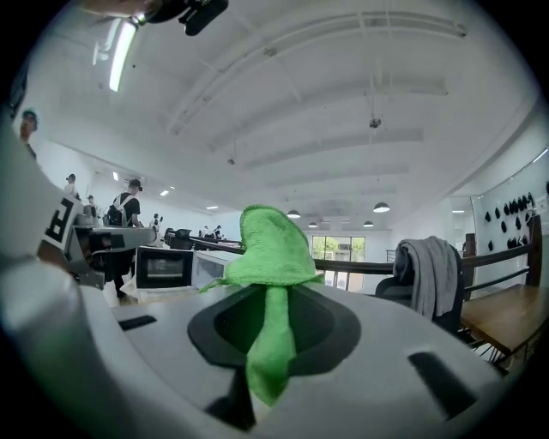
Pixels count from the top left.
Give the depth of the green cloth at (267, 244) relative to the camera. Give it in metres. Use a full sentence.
The estimated depth of the green cloth at (267, 244) from the camera is 0.11m.
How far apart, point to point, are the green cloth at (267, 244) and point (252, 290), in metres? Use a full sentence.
Taking depth into account, the green cloth at (267, 244) and point (252, 290) are 0.04m apart.
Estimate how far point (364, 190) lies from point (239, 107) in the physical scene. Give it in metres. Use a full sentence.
Point (364, 190) lies at a distance from point (239, 107) of about 4.83m.
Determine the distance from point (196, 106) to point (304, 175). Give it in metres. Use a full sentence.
Taking depth into account, point (196, 106) and point (304, 175) are 3.59m apart.
